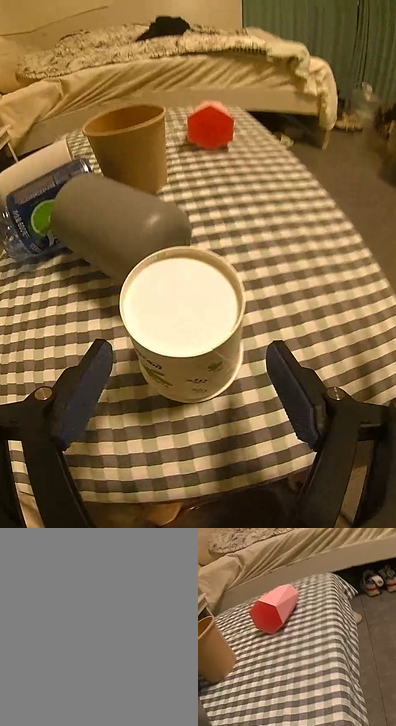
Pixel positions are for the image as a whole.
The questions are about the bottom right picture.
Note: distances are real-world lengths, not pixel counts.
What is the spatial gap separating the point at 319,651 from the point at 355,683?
0.231ft

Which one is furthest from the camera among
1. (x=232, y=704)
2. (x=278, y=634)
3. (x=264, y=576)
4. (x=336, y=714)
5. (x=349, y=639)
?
(x=264, y=576)

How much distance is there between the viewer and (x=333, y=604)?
1.276 feet

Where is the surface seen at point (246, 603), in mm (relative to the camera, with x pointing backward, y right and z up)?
(-588, -141, 67)

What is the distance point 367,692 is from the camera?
30.93 inches

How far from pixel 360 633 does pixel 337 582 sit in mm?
660

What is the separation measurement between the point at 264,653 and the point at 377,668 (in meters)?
0.655

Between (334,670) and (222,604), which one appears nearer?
(334,670)

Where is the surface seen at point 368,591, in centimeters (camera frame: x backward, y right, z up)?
(-134.1, 45.2, 24.5)

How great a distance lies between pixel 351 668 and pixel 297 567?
1.045 meters

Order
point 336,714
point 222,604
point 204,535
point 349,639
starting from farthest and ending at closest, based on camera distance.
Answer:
point 204,535 → point 222,604 → point 349,639 → point 336,714

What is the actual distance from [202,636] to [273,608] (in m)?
0.124

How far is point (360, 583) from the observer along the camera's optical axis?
4.559 ft

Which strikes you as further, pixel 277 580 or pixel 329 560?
pixel 277 580

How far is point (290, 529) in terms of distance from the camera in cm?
123.5

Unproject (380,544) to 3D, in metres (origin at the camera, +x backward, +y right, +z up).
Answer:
(-1.106, 0.445, 0.495)

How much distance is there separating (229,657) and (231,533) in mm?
1496

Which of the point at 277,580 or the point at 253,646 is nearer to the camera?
the point at 253,646

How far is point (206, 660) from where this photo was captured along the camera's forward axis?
1.069 feet

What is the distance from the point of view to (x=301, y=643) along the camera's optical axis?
12.96 inches

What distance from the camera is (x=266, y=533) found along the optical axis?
1.337 metres

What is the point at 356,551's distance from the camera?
1.156 m

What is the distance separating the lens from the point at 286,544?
1.229m
